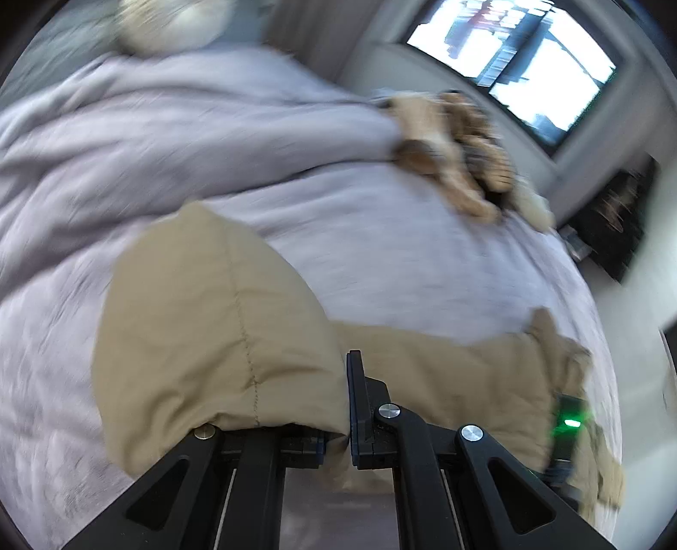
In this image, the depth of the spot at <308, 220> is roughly 33.1 cm.
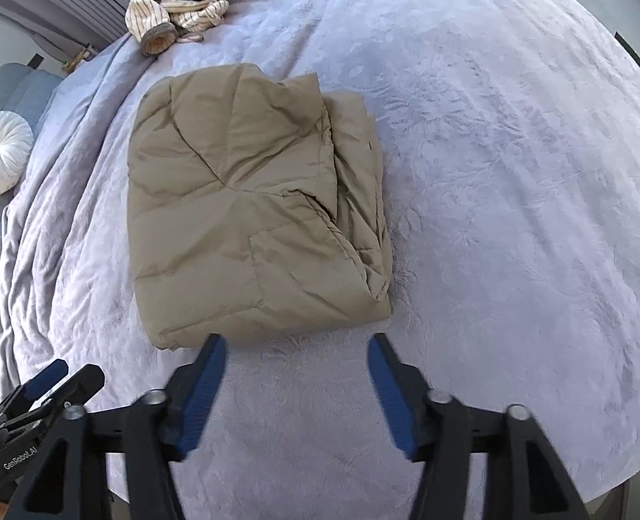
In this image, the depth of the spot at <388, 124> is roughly 32.7 cm.
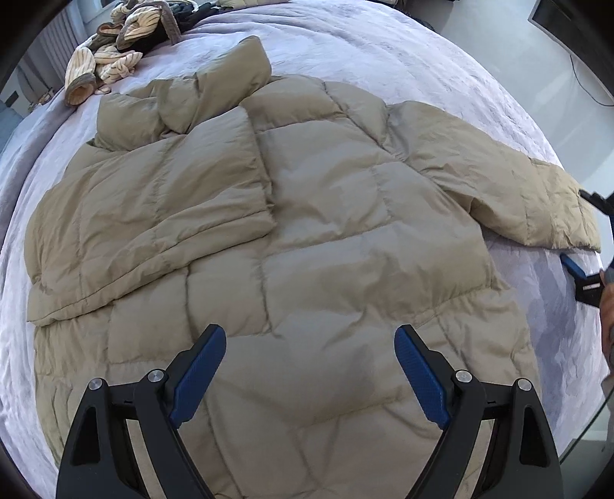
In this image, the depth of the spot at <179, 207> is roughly 16.0 cm.
